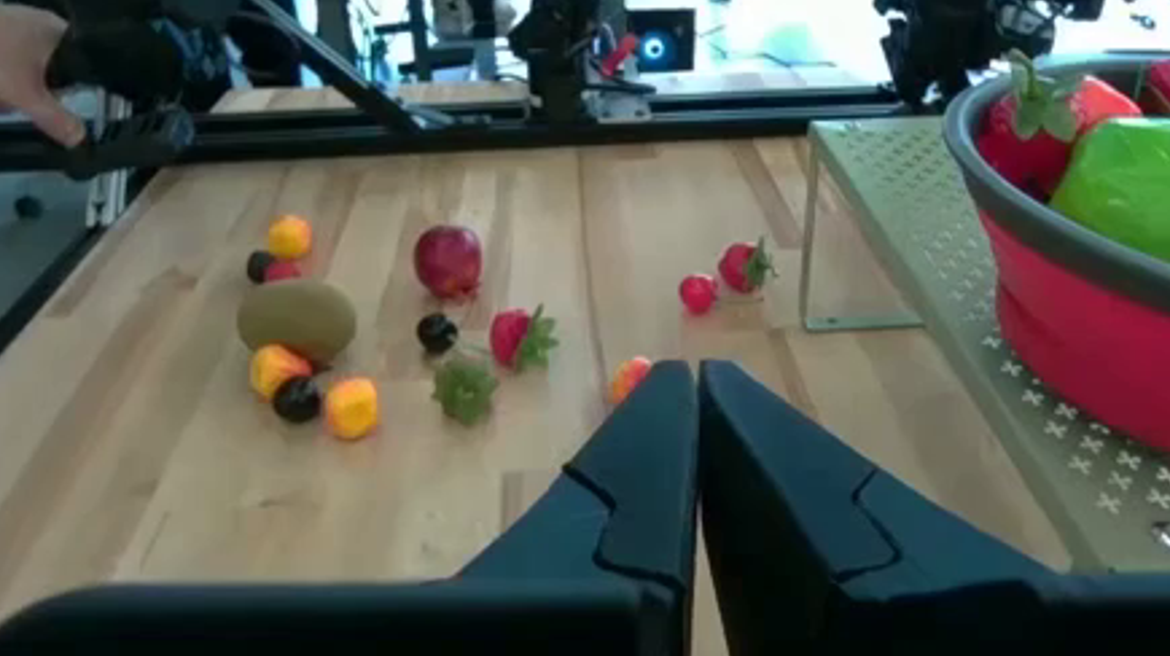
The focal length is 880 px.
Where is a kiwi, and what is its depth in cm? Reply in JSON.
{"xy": [297, 313], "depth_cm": 51.4}
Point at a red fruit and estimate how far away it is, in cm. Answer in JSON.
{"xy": [447, 251], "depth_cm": 58.2}
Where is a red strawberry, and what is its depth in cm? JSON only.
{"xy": [746, 264], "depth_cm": 59.1}
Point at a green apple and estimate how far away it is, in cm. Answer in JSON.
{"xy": [1163, 186], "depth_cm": 27.0}
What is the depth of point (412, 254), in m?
0.643
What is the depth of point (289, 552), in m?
0.410
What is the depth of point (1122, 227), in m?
0.273
